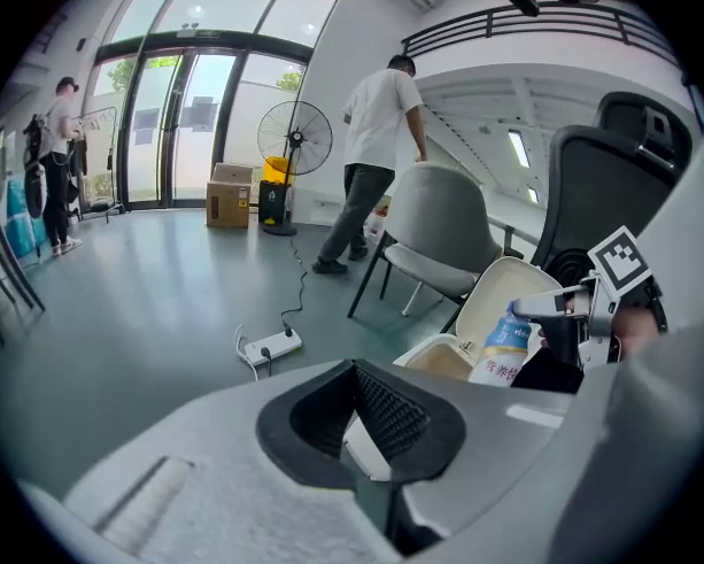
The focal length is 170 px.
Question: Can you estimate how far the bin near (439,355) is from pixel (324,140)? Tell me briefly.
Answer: I'd say 226.4 centimeters.

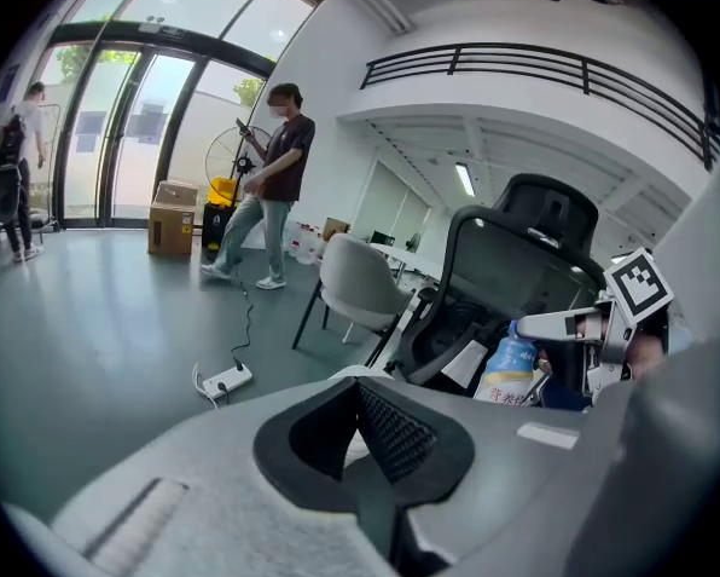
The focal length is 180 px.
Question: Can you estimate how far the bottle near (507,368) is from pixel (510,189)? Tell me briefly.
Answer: I'd say 54.1 centimeters.

